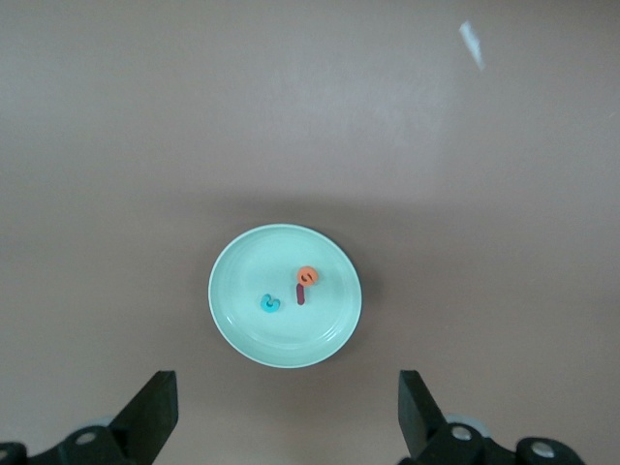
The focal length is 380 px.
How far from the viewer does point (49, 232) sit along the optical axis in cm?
50.3

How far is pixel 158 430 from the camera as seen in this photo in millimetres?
131

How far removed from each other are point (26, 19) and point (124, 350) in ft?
1.434

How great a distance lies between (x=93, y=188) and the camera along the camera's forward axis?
19.15 inches

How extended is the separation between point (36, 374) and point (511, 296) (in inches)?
27.12

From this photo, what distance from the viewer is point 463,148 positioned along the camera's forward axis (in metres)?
0.449

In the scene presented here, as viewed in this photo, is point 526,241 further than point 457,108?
Yes

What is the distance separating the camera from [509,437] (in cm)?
53.7

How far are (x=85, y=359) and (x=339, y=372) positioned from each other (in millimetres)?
372

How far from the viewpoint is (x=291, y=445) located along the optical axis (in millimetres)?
561

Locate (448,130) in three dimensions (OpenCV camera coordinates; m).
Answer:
(0.161, -0.127, 0.446)

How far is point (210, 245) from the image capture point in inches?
19.51

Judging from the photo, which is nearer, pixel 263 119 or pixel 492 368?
pixel 263 119

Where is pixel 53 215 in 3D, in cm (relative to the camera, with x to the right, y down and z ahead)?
(-34.7, -2.8, 49.8)

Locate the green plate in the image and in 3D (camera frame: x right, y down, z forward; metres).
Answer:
(241, 286), at (-0.095, 0.066, 0.500)

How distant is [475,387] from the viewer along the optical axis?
1.711 ft

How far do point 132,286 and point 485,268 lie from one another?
474mm

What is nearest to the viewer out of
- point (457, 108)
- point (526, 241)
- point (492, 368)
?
point (457, 108)
